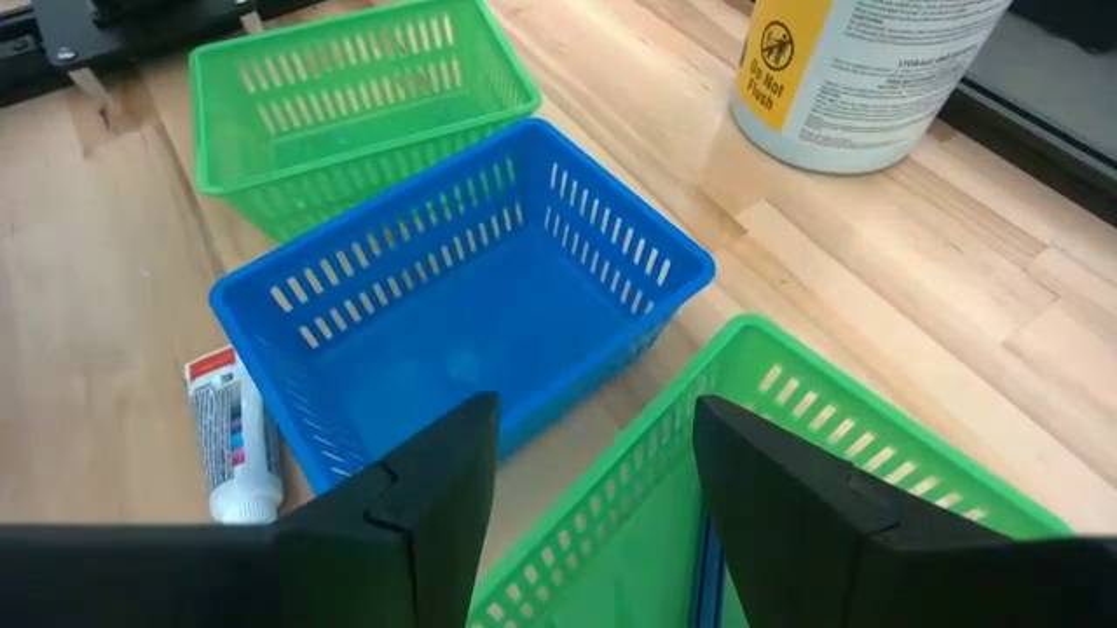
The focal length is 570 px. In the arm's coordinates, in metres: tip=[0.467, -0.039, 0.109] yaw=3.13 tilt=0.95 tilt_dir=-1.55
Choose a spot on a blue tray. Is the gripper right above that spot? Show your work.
Blue tray: pixel (498, 281)
Spot straight below the gripper: (599, 523)
Offset right in the image ≈ -0.042 m
Offset up in the image ≈ 0.120 m
Image right, in the arm's axes = (cos(yaw), sin(yaw)) = (cos(3.13), sin(3.13)) = (-1.000, 0.012)
Image up, in the arm's axes = (-sin(yaw), cos(yaw)) = (-0.012, -1.000)
Move = offset right × image right + offset up × image up = -0.042 × (-1.000, 0.012) + 0.120 × (-0.012, -1.000) = (0.041, -0.121) m
Goal = tip + move = (0.467, -0.039) + (0.041, -0.121) = (0.508, -0.160) m
Length of the move = √(0.041² + (-0.121)²) = 0.128 m
Lined up (within 0.02 m)? 0.128 ≥ 0.02, so no
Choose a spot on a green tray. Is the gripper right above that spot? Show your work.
Green tray: pixel (351, 96)
Spot straight below the gripper: (599, 523)
Offset right in the image ≈ -0.133 m
Offset up in the image ≈ 0.242 m
Image right, in the arm's axes = (cos(yaw), sin(yaw)) = (cos(3.13), sin(3.13)) = (-1.000, 0.012)
Image up, in the arm's axes = (-sin(yaw), cos(yaw)) = (-0.012, -1.000)
Move = offset right × image right + offset up × image up = -0.133 × (-1.000, 0.012) + 0.242 × (-0.012, -1.000) = (0.130, -0.244) m
Goal = tip + move = (0.467, -0.039) + (0.130, -0.244) = (0.597, -0.283) m
Length of the move = √(0.130² + (-0.244)²) = 0.276 m
Lined up (within 0.02 m)? 0.276 ≥ 0.02, so no
